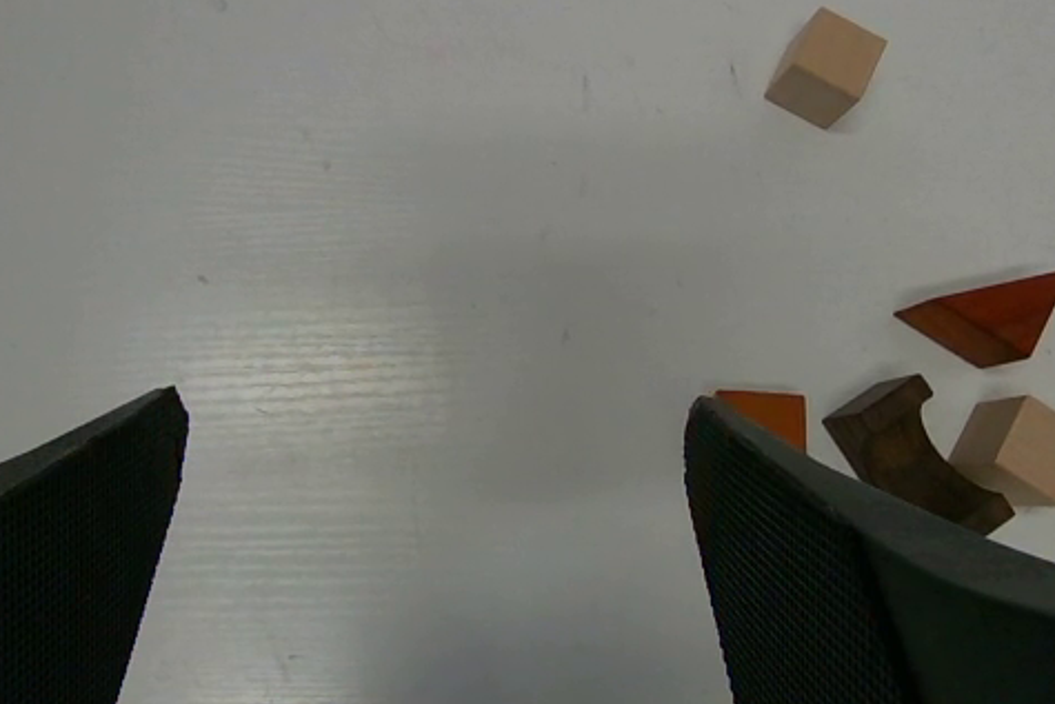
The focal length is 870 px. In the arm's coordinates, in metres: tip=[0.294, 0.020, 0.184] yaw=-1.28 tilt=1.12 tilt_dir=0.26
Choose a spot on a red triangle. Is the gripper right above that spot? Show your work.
Red triangle: pixel (991, 325)
Where the gripper would land: (418, 469)
Offset right in the picture ≈ 0.211 m
Offset up in the picture ≈ 0.054 m
Picture right, in the arm's axes = (cos(yaw), sin(yaw)) = (cos(-1.28), sin(-1.28)) = (0.287, -0.958)
Picture up, in the arm's axes = (-sin(yaw), cos(yaw)) = (0.958, 0.287)
Move = offset right × picture right + offset up × picture up = 0.211 × (0.287, -0.958) + 0.054 × (0.958, 0.287) = (0.112, -0.187) m
Target = tip + move = (0.294, 0.020) + (0.112, -0.187) = (0.406, -0.167) m
Distance to move = √(0.112² + (-0.187)²) = 0.218 m
Lined up (within 0.02 m)? 0.218 ≥ 0.02, so no
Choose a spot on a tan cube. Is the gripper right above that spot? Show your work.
Tan cube: pixel (1022, 451)
Where the gripper would land: (418, 469)
Offset right in the picture ≈ 0.218 m
Offset up in the picture ≈ 0.007 m
Picture right, in the arm's axes = (cos(yaw), sin(yaw)) = (cos(-1.28), sin(-1.28)) = (0.287, -0.958)
Picture up, in the arm's axes = (-sin(yaw), cos(yaw)) = (0.958, 0.287)
Move = offset right × picture right + offset up × picture up = 0.218 × (0.287, -0.958) + 0.007 × (0.958, 0.287) = (0.069, -0.207) m
Target = tip + move = (0.294, 0.020) + (0.069, -0.207) = (0.363, -0.187) m
Distance to move = √(0.069² + (-0.207)²) = 0.218 m
Lined up (within 0.02 m)? 0.218 ≥ 0.02, so no
